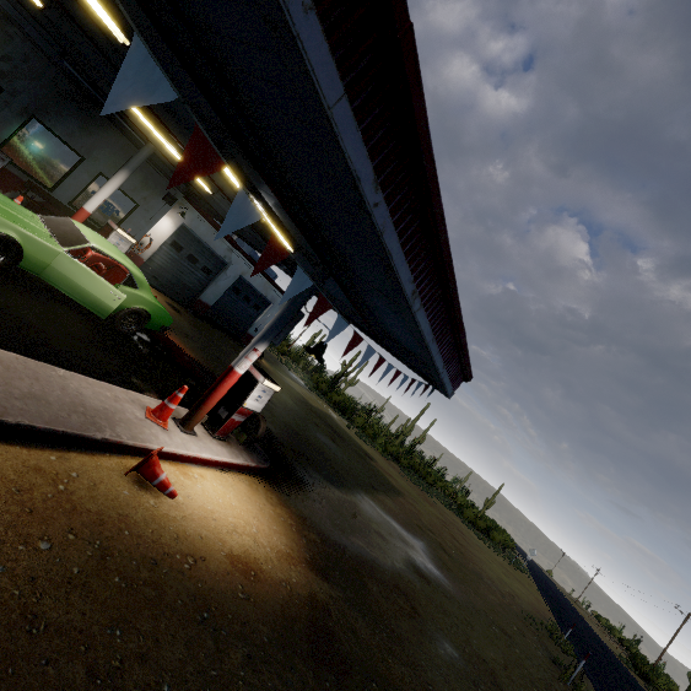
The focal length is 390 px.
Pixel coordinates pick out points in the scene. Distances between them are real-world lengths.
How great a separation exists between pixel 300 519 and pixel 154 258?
14628mm

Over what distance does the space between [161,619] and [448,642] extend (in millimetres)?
6818

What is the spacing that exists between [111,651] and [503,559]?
1610 inches

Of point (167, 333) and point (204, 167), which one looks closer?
point (204, 167)

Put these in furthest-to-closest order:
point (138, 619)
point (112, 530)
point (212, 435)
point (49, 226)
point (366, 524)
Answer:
point (366, 524) → point (49, 226) → point (212, 435) → point (112, 530) → point (138, 619)

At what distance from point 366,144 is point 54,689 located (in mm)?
4253

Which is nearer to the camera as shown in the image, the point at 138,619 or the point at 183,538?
the point at 138,619

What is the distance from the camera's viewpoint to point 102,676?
289cm

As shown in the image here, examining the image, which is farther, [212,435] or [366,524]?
[366,524]

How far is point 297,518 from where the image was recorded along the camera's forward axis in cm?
799

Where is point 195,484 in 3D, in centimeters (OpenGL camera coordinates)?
(-230, -211, -619)

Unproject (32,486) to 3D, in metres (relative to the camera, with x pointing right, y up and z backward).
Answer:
(-2.99, -1.34, -3.89)

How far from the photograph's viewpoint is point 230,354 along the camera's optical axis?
63.3 ft

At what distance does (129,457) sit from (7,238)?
4.82m

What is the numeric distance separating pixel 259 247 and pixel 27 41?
26.6 feet

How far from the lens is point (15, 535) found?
3.32m

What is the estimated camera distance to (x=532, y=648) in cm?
1311

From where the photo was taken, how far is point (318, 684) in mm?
4305

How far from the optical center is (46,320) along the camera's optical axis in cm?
719

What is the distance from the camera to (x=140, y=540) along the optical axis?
4282 millimetres

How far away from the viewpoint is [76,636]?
301cm

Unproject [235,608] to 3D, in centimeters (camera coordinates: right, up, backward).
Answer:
(-120, -284, -442)

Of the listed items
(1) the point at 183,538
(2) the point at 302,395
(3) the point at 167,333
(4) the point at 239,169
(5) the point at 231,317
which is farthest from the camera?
(2) the point at 302,395
